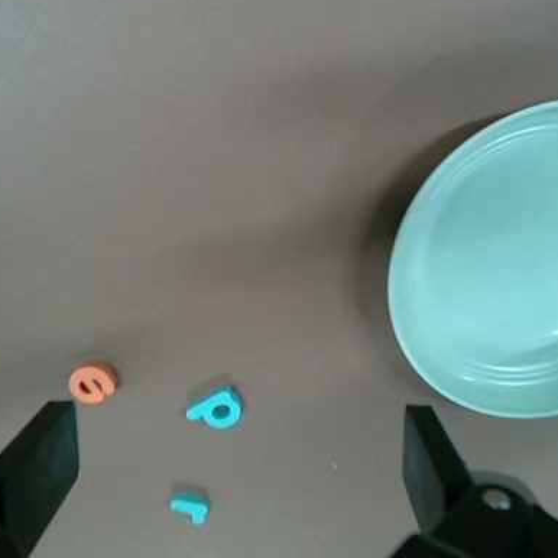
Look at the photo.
Aligning the TCP with the glossy mint-green plate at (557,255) requires a shift to the right.
The z-distance from the camera to the glossy mint-green plate is 34 centimeters.
